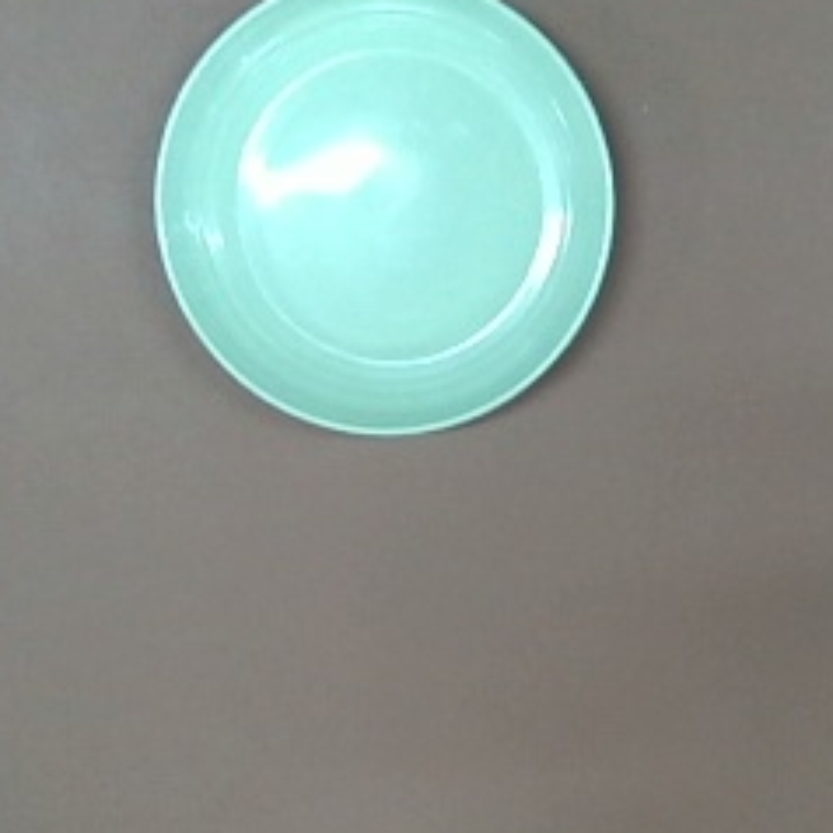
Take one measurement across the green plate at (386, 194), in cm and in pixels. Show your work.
Actual size ≈ 19.8 cm
Edge pixels: (159, 201), (610, 201)
Size in pixels = 610 − 159 = 451 px
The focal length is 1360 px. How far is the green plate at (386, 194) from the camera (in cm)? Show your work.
Distance from the camera = focal length × actual size ÷ size in pixels = 1360 × 19.8 ÷ 451 = 59.7 cm
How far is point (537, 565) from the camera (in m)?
0.64
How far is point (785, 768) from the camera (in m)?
0.66
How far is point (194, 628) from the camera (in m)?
0.65
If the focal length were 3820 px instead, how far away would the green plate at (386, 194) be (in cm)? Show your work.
Distance from the camera = focal length × actual size ÷ size in pixels = 3820 × 19.8 ÷ 451 = 167.7 cm
